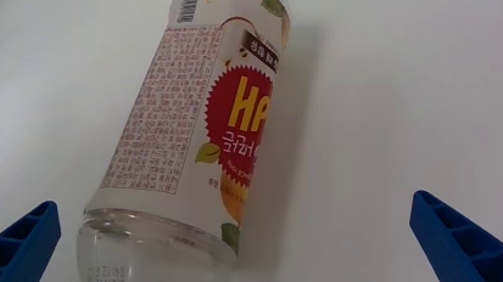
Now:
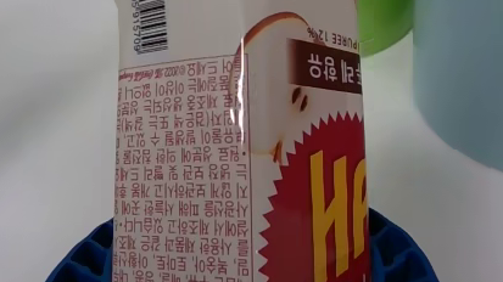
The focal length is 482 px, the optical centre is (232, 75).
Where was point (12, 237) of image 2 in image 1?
[13, 23]
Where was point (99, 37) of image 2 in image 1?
out of view
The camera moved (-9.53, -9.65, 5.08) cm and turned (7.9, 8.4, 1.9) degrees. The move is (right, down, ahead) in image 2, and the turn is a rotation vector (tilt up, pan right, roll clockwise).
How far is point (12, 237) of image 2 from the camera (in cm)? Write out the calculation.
Same point in image 1: (13, 23)
Lens distortion: small
Without the rotation = (13, 23) rotated by (-7.9, -8.4, -1.9) degrees = (-78, 97)
Disparity in y = 97 - 237 = -140 px
Pixels from centre = 97 - 75 = 22 px
Depth = (focal length * move down - pixels from centre * move ahead) / disparity = (482 * (-9.65) - 22 * 5.08) / (-140) = (-4651.3 - 111.76) / (-140) = -4763.06 / (-140) = 34.0 cm
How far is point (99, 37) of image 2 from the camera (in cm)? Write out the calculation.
Same point in image 1: out of view, so can't triangulate
Depth by eye ≈ 47.8 cm
